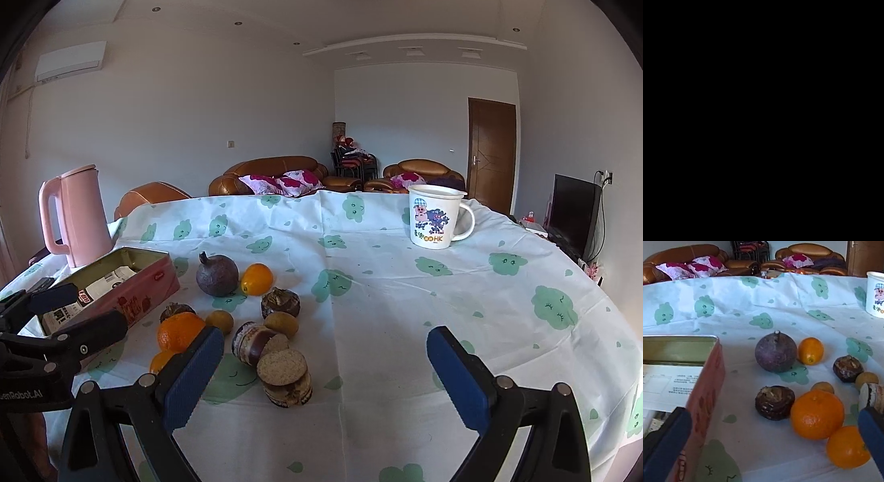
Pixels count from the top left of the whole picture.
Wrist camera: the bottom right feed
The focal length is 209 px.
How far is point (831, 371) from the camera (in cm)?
26.2
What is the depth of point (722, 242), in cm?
390.6
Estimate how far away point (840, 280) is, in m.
0.52
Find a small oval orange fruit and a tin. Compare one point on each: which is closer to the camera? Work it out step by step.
Small oval orange fruit: at (809, 351), depth ≈ 26.0 cm
Tin: at (709, 390), depth ≈ 18.6 cm
Depths: 18.6 < 26.0
Closer: tin
